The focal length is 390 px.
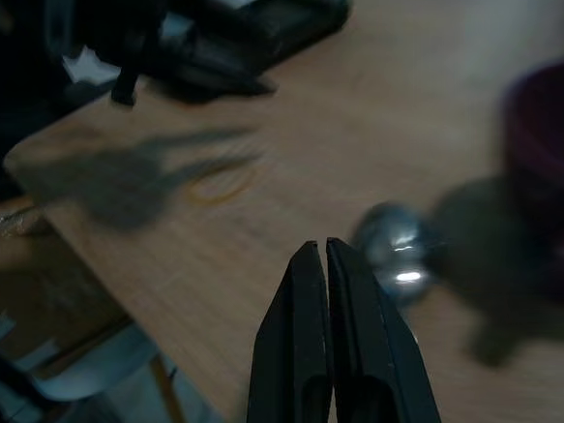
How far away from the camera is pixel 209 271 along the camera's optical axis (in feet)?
0.676

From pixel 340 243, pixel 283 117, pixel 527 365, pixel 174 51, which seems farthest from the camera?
pixel 283 117

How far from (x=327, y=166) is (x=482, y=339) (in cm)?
13.0

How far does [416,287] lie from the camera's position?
175mm

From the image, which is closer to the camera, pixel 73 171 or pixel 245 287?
pixel 245 287

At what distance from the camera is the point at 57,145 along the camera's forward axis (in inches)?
12.67

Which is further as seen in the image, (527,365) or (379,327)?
(527,365)

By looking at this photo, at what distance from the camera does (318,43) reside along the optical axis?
1.220 feet

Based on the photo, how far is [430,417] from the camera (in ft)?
0.204

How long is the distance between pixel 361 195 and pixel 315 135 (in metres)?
0.068

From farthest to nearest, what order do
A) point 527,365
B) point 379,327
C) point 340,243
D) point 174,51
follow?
point 174,51 → point 527,365 → point 340,243 → point 379,327

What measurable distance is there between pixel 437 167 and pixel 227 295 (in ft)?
0.456

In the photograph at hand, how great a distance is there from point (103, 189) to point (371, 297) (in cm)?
24.1

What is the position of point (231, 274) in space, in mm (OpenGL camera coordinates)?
(-26, -32, -202)

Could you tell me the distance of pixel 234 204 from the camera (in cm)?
23.8

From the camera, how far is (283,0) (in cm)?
37.9

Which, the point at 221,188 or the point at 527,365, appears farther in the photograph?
the point at 221,188

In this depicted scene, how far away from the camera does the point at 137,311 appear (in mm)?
196

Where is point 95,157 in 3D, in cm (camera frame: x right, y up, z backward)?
(-14.5, 4.2, -30.1)

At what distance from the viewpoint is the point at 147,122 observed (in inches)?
12.53

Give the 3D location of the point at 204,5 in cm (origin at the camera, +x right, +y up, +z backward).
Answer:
(-5.1, 13.7, -25.5)

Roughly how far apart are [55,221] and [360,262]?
0.236 m

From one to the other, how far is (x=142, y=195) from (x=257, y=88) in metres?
0.114
